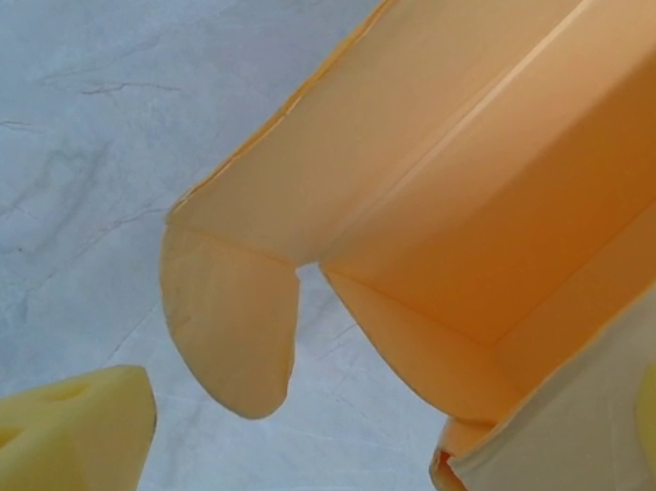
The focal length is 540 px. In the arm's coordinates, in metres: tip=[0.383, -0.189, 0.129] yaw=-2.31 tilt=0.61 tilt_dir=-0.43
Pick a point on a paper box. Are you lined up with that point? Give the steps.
Paper box: pixel (599, 57)
Spot straight below the gripper: (446, 333)
Offset right in the picture ≈ 0.044 m
Offset up in the picture ≈ 0.073 m
Picture right, in the arm's axes = (cos(yaw), sin(yaw)) = (cos(-2.31), sin(-2.31)) = (-0.674, -0.739)
Picture up, in the arm's axes = (-sin(yaw), cos(yaw)) = (0.739, -0.674)
Move = offset right · picture right + offset up · picture up = 0.044 · (-0.674, -0.739) + 0.073 · (0.739, -0.674) = (0.024, -0.082) m
Target = tip + move = (0.383, -0.189) + (0.024, -0.082) = (0.407, -0.271) m
Length of the move = √(0.024² + (-0.082)²) = 0.085 m
Lined up (within 0.02 m)? 0.085 ≥ 0.02, so no
